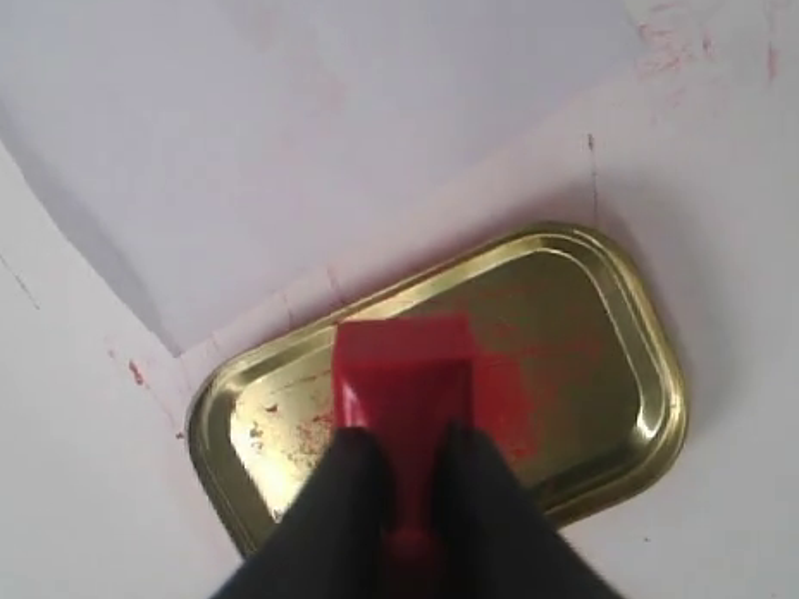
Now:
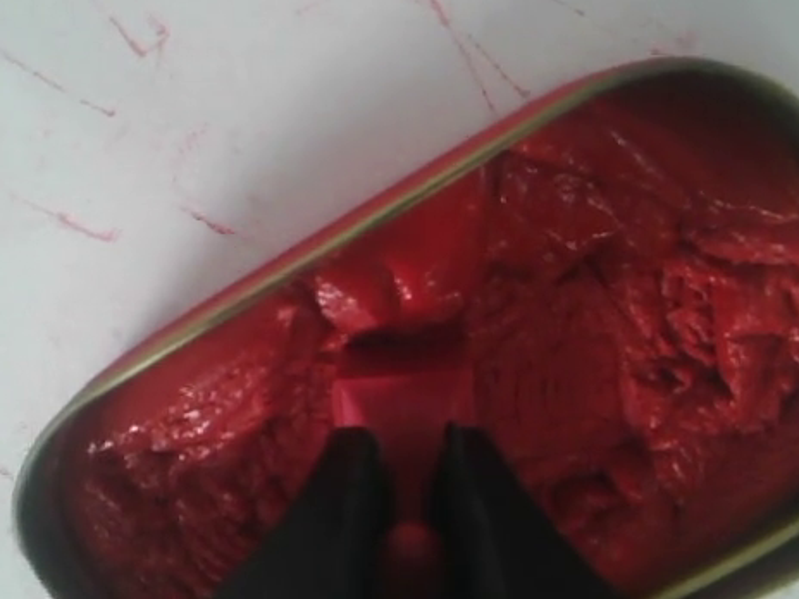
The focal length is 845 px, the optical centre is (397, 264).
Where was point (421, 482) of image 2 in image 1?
moved
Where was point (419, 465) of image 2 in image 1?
moved
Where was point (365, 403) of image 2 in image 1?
moved
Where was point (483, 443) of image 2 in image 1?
on the gripper
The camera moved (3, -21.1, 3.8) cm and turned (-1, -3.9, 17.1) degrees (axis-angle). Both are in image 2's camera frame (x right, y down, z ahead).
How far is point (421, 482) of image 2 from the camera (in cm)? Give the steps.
In image 1: it moved, so can't triangulate
Estimated depth ≈ 11.1 cm
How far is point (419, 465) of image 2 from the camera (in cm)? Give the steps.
In image 1: it moved, so can't triangulate
Estimated depth ≈ 11.2 cm
